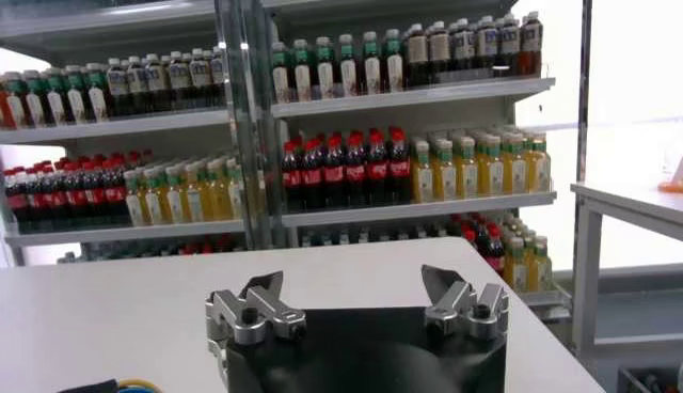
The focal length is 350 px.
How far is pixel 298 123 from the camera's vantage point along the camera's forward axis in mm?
1185

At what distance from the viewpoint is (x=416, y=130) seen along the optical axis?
3.883ft

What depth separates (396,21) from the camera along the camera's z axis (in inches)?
42.49

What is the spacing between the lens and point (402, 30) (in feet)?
3.54

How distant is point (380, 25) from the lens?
1090 millimetres

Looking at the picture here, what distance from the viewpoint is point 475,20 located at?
3.467ft
